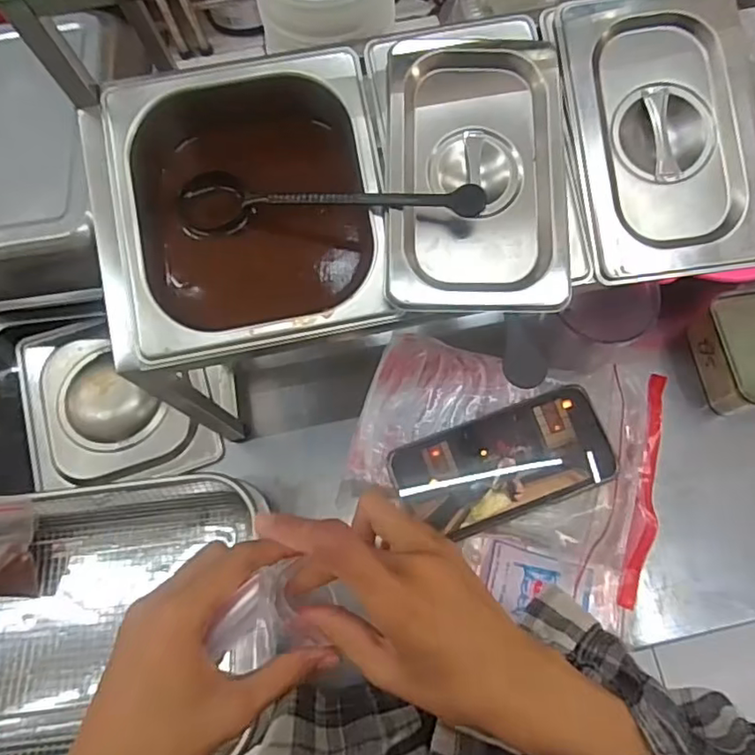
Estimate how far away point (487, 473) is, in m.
0.461
